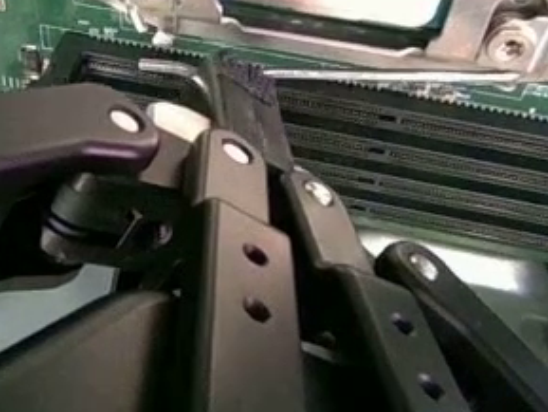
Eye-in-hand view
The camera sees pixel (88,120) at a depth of 0.106 m.
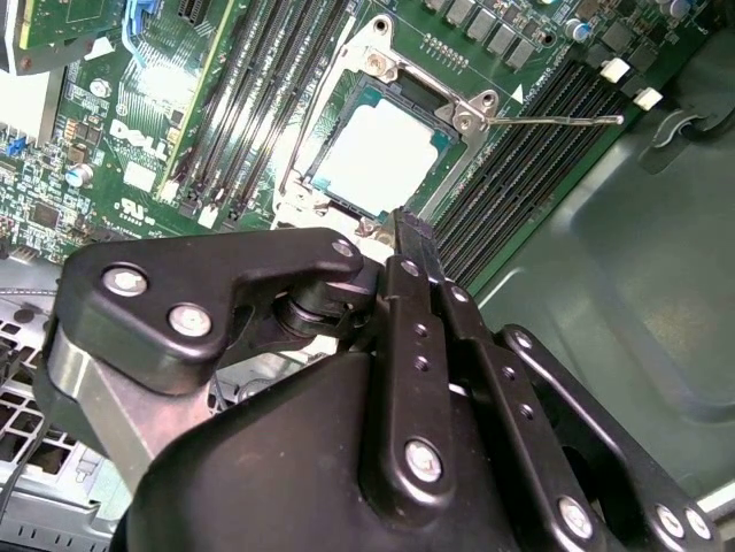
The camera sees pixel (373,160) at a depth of 0.207 m.
